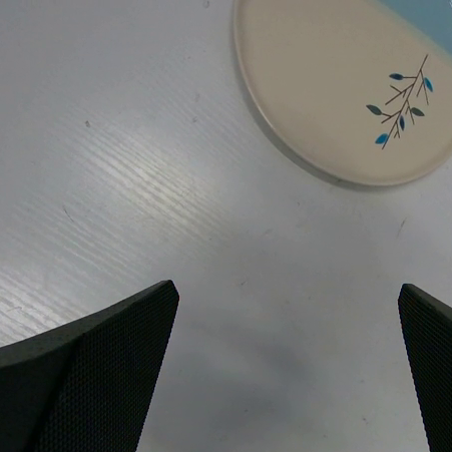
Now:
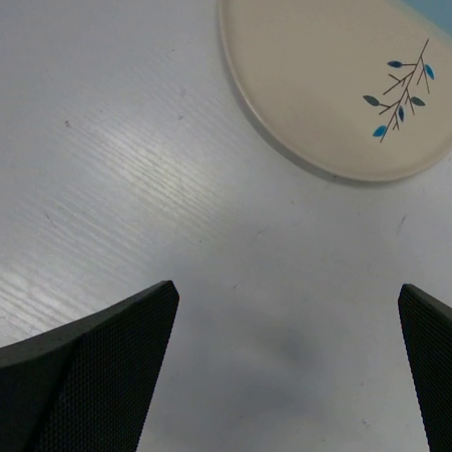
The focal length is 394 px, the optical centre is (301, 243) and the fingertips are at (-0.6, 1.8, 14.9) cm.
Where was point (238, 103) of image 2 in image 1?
[249, 109]
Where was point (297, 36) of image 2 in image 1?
[305, 47]
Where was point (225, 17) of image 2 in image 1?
[239, 28]
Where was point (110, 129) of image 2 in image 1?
[128, 130]
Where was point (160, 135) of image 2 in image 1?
[175, 137]
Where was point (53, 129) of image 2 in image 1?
[74, 128]
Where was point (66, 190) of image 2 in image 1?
[84, 186]
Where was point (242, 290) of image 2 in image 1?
[244, 291]
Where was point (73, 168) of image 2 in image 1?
[92, 166]
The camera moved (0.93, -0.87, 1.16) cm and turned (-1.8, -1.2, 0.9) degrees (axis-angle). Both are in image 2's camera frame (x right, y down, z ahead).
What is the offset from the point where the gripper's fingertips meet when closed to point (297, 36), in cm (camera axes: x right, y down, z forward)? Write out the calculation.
In image 1: (305, 47)
Lens distortion: small
Without the rotation = (305, 47) rotated by (1.8, 1.2, -0.9) degrees = (310, 31)
Shift in x = 310 - 297 = 13 px
Pixels from centre = 310 - 301 = 9 px
Depth = (focal length × move right - pixels from centre × move ahead) / shift = (394 × 0.93 - 9 × 1.16) / 13 = (366.42 - 10.44) / 13 = 355.98 / 13 = 27.4 cm
Right of the camera = (x - centre x) × depth / focal length = (297 - 301) × 27.4 / 394 = -0.3 cm
Down from the camera = (y - centre y) × depth / focal length = (36 - 243) × 27.4 / 394 = -14.4 cm
Offset = (right, down, depth) - fingertips = (-0.3, -14.4, 27.4) - (-0.6, 1.8, 14.9) = (0.3, -16.2, 12.5) cm
Would the fingertips close on that exact spot? no
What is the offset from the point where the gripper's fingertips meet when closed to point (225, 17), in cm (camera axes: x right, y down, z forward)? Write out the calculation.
In image 1: (239, 28)
Lens distortion: small
Without the rotation = (239, 28) rotated by (1.8, 1.2, -0.9) degrees = (243, 13)
Shift in x = 243 - 225 = 18 px
Pixels from centre = 243 - 301 = -58 px
Depth = (focal length × move right - pixels from centre × move ahead) / shift = (394 × 0.93 - (-58) × 1.16) / 18 = (366.42 - (-67.28)) / 18 = 433.7 / 18 = 24.1 cm
Right of the camera ≈ -4.7 cm
Down from the camera ≈ -14.0 cm
Offset = (right, down, depth) - fingertips = (-4.7, -14.0, 24.1) - (-0.6, 1.8, 14.9) = (-4.1, -15.8, 9.2) cm
Would the fingertips close on that exact spot? no
